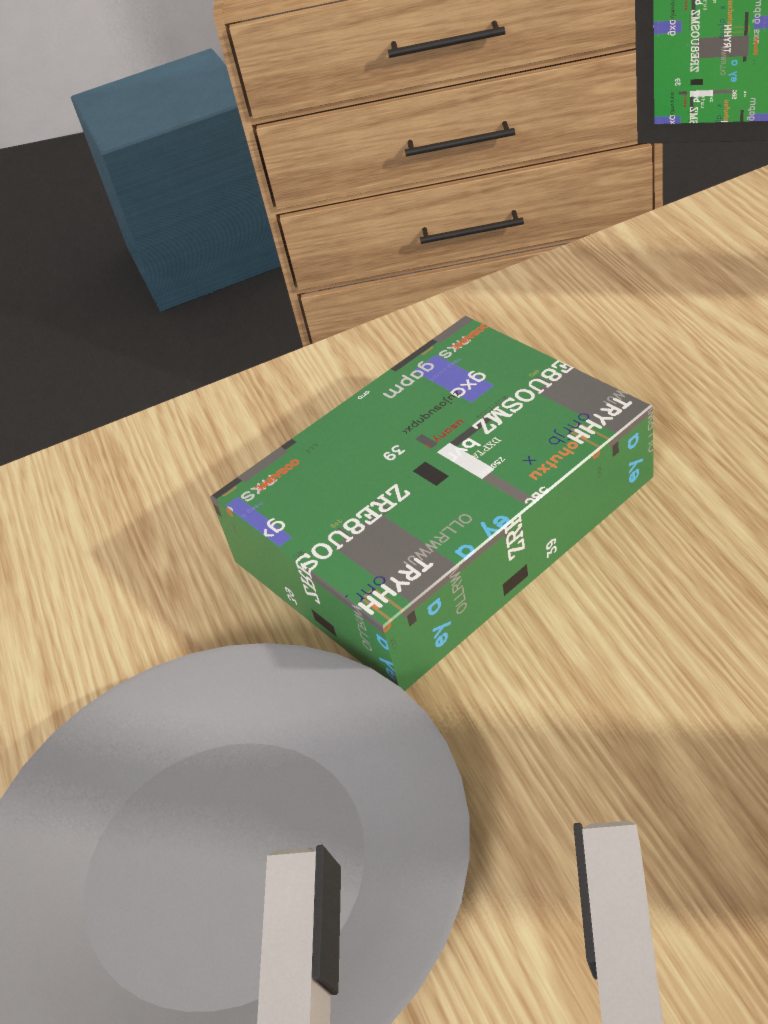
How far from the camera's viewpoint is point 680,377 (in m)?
0.644

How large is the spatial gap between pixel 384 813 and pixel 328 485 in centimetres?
16.2

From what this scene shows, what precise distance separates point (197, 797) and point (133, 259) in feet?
7.522

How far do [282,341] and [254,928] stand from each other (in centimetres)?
193.7

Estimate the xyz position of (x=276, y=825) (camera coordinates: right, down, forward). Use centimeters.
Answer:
(-4.5, 13.1, 48.3)

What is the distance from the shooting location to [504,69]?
1.655 metres

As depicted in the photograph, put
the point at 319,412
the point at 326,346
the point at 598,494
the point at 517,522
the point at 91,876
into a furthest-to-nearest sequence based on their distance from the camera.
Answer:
the point at 326,346, the point at 319,412, the point at 598,494, the point at 517,522, the point at 91,876

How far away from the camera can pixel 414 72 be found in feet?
5.367

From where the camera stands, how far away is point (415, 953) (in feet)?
1.381

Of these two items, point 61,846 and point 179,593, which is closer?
point 61,846

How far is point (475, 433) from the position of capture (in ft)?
1.857

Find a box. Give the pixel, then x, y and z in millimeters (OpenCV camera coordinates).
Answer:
(436, 495), at (24, -8, 540)

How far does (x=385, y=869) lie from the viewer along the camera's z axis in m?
0.457

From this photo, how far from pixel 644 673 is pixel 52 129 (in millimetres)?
3044

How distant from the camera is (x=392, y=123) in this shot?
1.686 metres

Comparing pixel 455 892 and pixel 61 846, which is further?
pixel 61 846

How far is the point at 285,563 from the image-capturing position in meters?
0.539

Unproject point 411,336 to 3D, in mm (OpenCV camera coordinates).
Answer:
(17, -108, 714)
